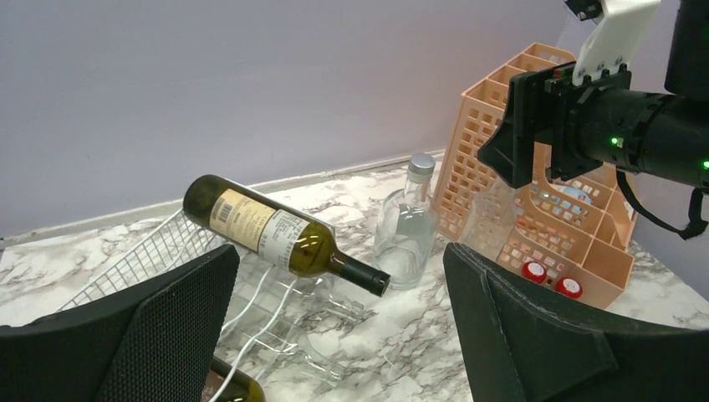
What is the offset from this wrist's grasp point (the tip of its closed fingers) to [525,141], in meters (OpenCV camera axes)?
(0.153, -0.074, 0.163)

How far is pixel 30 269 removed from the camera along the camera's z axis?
1.909 ft

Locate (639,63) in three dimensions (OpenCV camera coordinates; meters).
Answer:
(0.542, -0.273, 0.689)

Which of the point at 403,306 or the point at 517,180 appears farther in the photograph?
the point at 403,306

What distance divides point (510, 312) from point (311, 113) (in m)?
0.664

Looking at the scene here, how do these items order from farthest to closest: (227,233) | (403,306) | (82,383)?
(403,306) > (227,233) > (82,383)

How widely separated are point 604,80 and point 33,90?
70.2cm

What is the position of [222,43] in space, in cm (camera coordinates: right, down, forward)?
(-21.2, -25.3, 56.5)

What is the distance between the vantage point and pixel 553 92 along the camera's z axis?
0.283m

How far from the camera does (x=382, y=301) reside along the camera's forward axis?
1.914 ft

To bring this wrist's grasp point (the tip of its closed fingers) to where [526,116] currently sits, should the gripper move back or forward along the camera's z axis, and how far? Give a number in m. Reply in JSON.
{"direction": "forward", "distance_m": 0.150}

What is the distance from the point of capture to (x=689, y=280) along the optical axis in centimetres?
67.0

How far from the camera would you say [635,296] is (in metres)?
0.620

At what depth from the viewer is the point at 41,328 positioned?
0.211ft

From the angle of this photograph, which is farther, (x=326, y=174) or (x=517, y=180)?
(x=326, y=174)

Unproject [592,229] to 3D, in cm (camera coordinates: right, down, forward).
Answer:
(43.3, 4.3, 66.2)

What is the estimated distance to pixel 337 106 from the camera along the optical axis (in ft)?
2.357

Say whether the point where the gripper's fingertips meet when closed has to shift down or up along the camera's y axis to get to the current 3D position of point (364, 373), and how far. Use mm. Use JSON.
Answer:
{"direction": "down", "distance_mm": 213}

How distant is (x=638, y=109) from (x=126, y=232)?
0.744 m

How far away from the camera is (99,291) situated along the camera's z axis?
55.4 cm

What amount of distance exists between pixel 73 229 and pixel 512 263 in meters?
0.784

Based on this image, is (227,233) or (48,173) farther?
(48,173)

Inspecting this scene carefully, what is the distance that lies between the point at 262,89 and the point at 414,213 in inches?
13.88

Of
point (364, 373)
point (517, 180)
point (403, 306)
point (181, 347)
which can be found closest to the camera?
point (181, 347)

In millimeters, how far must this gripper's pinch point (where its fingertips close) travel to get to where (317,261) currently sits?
302

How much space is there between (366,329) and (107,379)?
0.503 meters

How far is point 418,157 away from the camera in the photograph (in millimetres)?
472
